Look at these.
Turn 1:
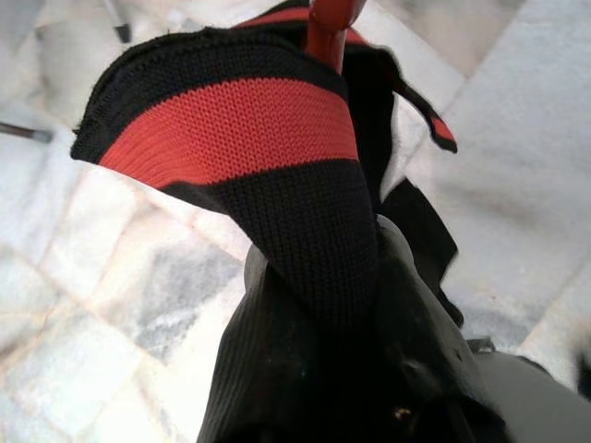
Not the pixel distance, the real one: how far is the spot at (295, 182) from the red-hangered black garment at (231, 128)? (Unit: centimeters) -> Just about 1.3 centimeters.
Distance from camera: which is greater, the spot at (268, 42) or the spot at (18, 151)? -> That would be the spot at (18, 151).
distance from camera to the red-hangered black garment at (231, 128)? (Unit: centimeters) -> I'd say 5.6 centimeters.
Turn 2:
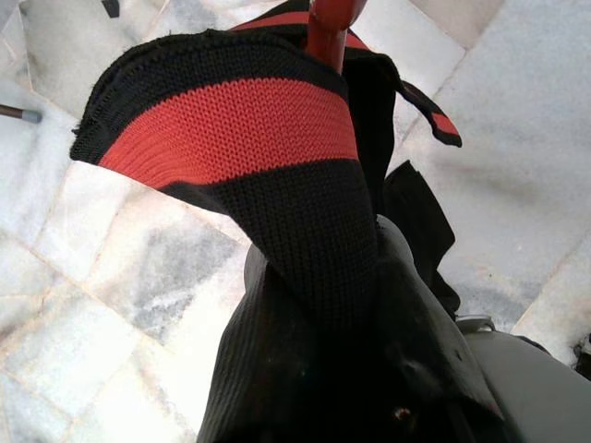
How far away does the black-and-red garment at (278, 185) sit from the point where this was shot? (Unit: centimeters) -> I'd say 5.6 centimeters.
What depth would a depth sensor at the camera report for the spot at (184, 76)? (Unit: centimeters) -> About 5.6 centimeters.
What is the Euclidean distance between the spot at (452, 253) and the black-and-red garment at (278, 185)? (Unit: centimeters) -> Looks like 62.4 centimeters.
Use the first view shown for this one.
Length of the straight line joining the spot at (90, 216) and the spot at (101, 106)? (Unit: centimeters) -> Around 81.9 centimeters.
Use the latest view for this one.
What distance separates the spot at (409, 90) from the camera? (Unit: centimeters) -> About 18.3 centimeters from the camera.
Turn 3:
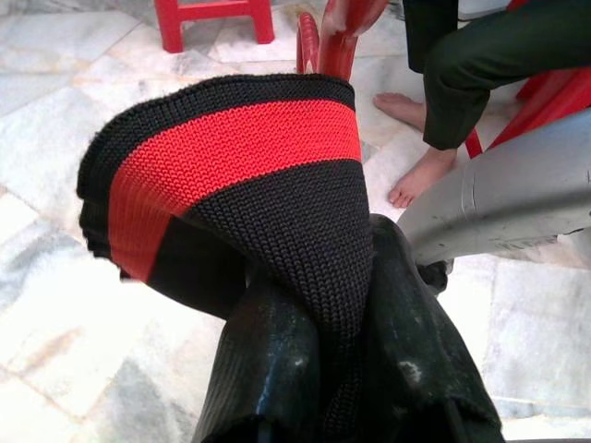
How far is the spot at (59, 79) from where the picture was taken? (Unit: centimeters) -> Its depth is about 110.0 centimeters.
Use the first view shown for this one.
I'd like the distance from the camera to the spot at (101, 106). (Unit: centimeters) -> 6.4 centimeters.
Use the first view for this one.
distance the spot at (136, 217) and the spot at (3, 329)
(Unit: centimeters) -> ~38.8 centimeters
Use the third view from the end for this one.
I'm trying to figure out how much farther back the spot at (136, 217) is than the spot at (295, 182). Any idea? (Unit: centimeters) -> Close to 69.9 centimeters.
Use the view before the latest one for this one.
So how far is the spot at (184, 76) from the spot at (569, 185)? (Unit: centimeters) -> Estimated: 70.2 centimeters.
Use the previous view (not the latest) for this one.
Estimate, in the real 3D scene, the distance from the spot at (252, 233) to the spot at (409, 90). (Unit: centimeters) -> Somewhere around 15.3 centimeters.
